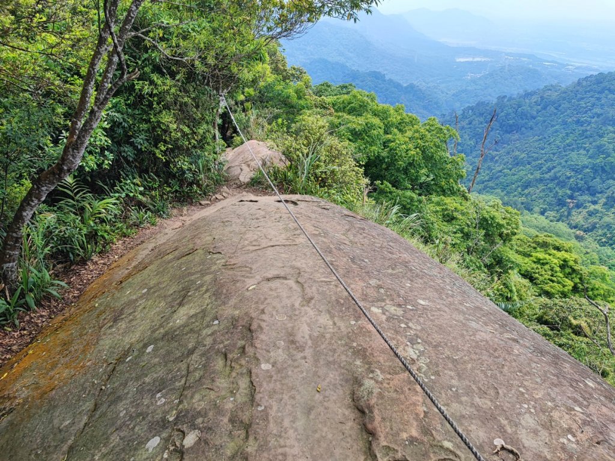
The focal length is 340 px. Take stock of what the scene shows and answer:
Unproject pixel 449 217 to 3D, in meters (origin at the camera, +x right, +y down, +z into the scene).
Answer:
(6.43, -0.58, 15.38)

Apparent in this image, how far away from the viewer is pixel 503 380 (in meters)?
2.04

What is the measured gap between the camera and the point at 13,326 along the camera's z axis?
11.5 feet

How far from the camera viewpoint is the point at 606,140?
75250 mm

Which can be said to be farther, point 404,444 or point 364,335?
point 364,335

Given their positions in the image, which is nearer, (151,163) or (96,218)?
(96,218)

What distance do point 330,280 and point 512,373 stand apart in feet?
4.69

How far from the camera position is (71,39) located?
11.1ft

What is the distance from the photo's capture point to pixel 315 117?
26.9ft

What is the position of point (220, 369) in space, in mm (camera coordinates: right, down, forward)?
(-524, 834, 2037)

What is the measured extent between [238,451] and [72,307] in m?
3.09

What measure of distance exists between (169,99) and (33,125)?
2877 millimetres

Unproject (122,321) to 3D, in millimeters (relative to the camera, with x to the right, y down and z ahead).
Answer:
(-1554, 763, 2850)

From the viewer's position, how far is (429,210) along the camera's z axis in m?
15.2

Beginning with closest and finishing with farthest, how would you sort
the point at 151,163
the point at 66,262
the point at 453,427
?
the point at 453,427 < the point at 66,262 < the point at 151,163

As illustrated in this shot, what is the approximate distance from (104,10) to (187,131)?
3.64m

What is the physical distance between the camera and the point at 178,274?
10.9 feet

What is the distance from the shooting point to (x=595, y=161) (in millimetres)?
69688

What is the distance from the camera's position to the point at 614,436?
176 centimetres

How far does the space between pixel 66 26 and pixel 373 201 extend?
6.66m

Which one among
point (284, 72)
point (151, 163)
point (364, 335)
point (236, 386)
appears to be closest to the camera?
point (236, 386)

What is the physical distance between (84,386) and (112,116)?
14.9 ft

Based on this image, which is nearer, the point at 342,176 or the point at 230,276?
the point at 230,276
